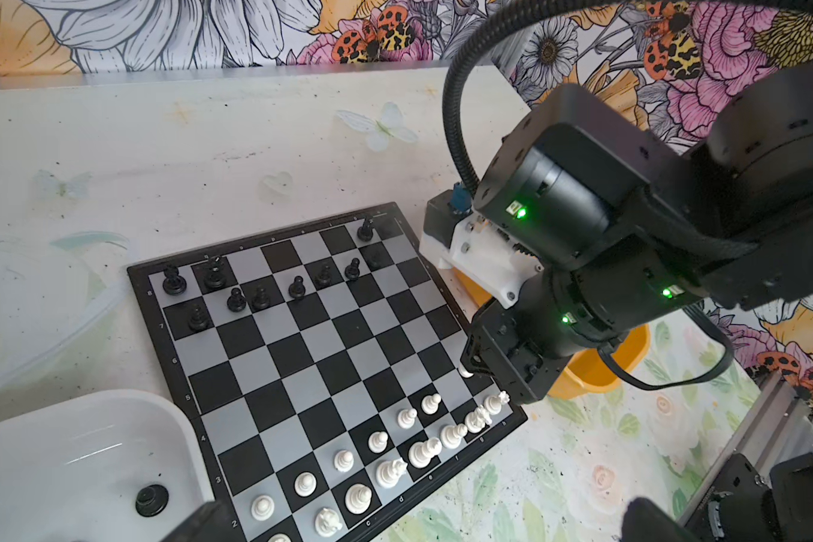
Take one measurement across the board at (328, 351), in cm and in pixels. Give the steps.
Real size: about 28.5 cm
Opposite edges: (284, 228), (391, 524)
Apparent size = sqrt((391 - 284)^2 + (524 - 228)^2) = 315 px
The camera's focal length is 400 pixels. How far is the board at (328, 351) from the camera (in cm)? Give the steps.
Depth = focal length * real size / apparent size = 400 * 28.5 / 315 = 36.2 cm
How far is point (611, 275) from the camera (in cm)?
21.5
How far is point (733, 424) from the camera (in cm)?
55.6
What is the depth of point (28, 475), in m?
0.271
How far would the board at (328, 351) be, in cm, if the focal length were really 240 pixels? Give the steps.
Depth = focal length * real size / apparent size = 240 * 28.5 / 315 = 21.7 cm
